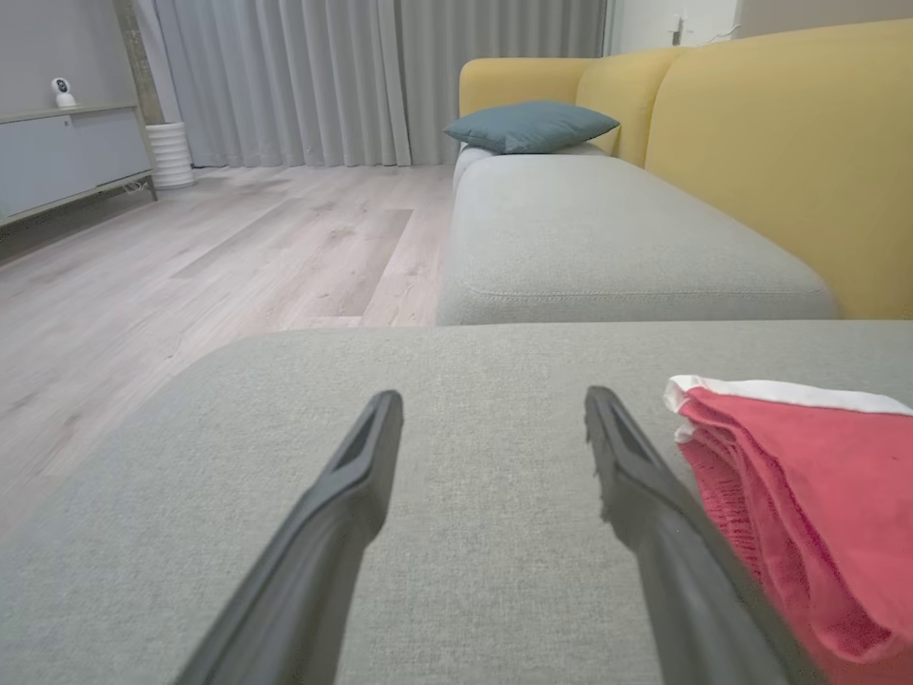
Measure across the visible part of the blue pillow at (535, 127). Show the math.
Physical size ≈ 62.5 cm
Opposite edges: (446, 127), (613, 127)
Size in pixels = 613 - 446 = 167 px
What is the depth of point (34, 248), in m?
1.853
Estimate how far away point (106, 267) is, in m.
1.650
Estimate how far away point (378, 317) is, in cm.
130.0
